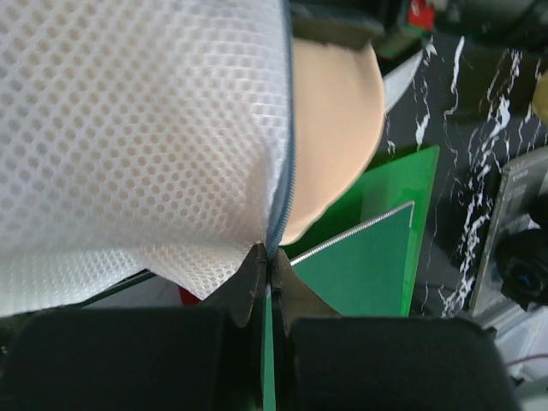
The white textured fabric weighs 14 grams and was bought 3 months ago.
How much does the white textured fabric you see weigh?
The white textured fabric weighs 14 grams.

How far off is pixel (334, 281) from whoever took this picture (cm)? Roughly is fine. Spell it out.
twenty-six centimetres

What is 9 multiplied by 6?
54

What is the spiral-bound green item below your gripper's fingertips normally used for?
Writing notes

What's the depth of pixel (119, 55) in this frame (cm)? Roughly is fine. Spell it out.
ten centimetres

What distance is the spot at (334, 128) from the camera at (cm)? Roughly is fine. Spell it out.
fourteen centimetres

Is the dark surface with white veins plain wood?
No, it looks like marble

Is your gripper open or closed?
Closed, pinching the white fabric

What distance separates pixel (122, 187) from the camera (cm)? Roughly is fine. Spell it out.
twelve centimetres

